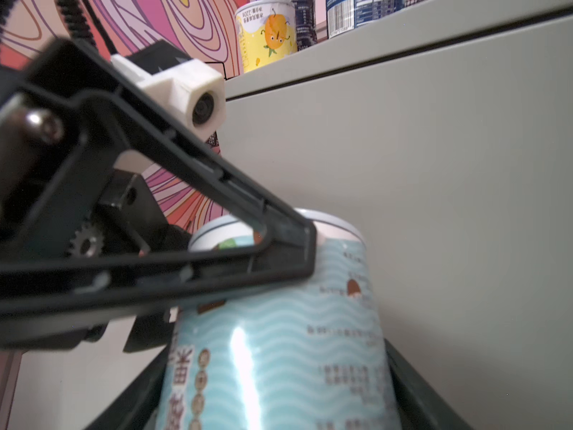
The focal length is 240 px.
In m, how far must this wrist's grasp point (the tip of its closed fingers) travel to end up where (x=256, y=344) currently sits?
0.044

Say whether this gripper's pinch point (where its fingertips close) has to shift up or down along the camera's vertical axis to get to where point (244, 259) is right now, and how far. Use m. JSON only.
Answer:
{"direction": "up", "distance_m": 0.039}

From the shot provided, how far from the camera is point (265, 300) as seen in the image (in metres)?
0.061

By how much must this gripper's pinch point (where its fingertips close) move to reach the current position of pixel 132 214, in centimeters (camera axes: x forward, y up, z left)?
(1.2, 5.1, 6.5)

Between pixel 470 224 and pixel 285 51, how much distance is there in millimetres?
258

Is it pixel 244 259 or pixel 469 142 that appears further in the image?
pixel 469 142

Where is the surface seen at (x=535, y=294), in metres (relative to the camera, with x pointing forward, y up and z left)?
(0.141, -0.042, -0.140)

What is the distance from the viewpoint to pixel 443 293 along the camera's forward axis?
184mm

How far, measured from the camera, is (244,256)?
0.200 feet

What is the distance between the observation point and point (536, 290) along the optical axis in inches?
5.54

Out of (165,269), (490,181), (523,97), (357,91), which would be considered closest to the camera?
(165,269)

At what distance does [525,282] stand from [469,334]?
2.27 inches

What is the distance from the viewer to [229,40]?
2.028ft

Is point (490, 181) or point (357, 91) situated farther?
point (357, 91)

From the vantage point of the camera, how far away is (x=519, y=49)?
115 mm

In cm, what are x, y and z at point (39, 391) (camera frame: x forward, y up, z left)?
(34.4, -24.6, 36.7)

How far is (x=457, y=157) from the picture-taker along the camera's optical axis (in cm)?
14.8

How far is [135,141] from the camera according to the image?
6.5 cm

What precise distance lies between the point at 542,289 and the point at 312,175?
181mm

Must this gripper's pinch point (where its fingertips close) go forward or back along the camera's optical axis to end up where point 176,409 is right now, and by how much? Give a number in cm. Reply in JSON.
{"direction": "back", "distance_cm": 3.6}

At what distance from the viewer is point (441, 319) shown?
0.193 metres

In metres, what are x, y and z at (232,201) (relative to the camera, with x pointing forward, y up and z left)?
(0.066, 0.004, 0.015)

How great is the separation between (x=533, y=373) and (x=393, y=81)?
0.635ft

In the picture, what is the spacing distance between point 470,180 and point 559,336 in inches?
3.65

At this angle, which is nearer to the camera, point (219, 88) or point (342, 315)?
point (342, 315)

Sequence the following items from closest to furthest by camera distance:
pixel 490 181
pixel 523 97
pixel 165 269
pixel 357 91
pixel 165 269
pixel 523 97
pixel 490 181
pixel 357 91

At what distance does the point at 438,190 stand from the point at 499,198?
0.101ft
